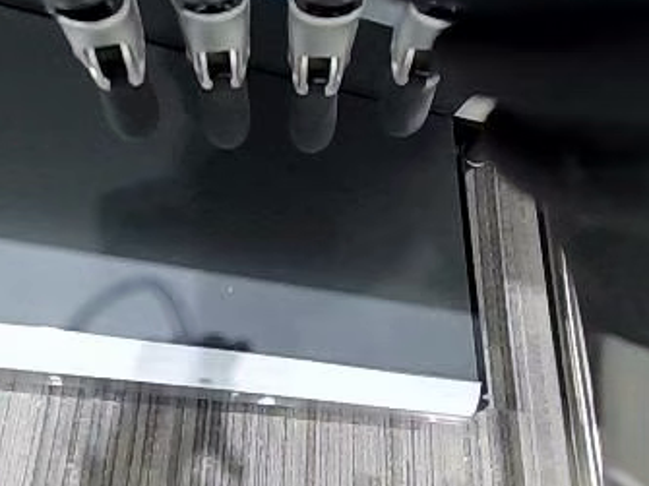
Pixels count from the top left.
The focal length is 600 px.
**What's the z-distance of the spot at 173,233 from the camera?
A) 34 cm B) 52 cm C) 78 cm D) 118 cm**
B)

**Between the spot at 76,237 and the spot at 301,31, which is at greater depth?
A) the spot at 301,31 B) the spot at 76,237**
B)

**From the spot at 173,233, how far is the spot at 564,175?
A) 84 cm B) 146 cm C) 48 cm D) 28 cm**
C)

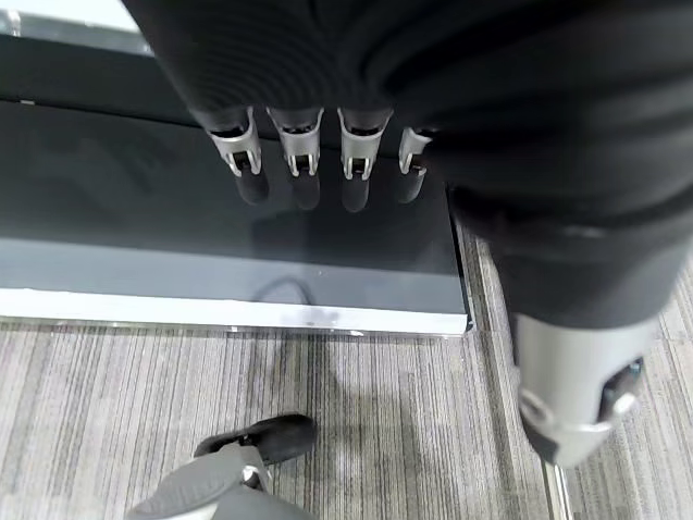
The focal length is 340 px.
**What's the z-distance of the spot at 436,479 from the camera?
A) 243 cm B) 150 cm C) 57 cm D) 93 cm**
C)

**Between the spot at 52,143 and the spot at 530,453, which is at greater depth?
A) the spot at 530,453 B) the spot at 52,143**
A)

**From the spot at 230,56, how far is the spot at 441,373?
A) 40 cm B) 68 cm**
B)

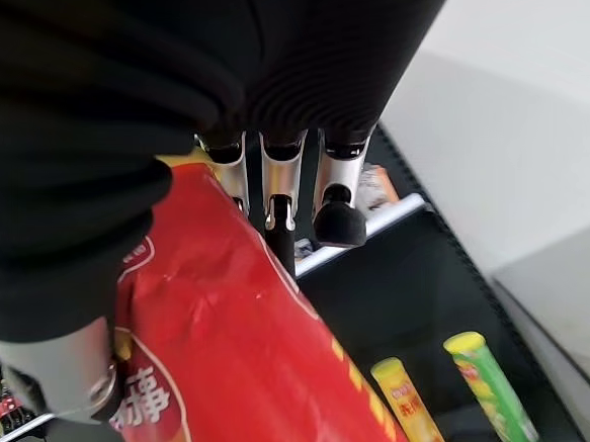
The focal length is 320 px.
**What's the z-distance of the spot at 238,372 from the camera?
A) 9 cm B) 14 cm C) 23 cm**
A)

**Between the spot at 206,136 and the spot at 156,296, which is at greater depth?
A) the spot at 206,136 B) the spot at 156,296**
A)

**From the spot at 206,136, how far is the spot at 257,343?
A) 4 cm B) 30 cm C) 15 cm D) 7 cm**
D)

